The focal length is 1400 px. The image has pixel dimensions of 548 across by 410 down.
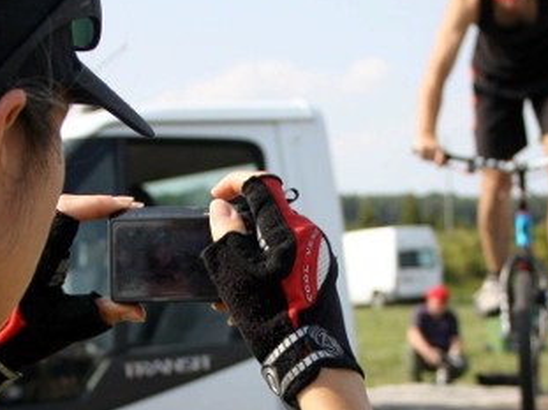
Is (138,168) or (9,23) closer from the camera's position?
(9,23)

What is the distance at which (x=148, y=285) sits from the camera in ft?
5.54

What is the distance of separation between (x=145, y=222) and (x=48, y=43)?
1.49ft

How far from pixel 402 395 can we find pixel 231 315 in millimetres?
7136

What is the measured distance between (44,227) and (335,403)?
1.09ft

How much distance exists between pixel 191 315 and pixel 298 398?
446 cm

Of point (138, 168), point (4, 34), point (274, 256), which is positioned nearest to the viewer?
point (4, 34)

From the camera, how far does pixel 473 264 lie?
56.6 meters

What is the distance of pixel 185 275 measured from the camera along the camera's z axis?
167 centimetres

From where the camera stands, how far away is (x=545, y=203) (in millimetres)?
8973

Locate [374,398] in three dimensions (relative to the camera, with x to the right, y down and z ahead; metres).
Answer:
(0.60, 1.15, 8.28)

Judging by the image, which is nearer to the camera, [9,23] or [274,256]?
[9,23]

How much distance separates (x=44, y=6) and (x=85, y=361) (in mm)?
4447

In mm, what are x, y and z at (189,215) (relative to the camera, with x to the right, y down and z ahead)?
(-101, 13, 1679)

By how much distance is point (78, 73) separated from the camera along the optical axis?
52.6 inches

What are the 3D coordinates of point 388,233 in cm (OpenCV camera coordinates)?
(385, 95, 4708)

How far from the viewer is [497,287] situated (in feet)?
23.9

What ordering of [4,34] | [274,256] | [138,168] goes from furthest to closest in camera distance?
[138,168], [274,256], [4,34]

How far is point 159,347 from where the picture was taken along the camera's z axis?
5718mm

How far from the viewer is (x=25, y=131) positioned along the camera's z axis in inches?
49.7

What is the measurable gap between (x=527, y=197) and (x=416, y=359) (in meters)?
7.88

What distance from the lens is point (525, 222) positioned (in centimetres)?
702
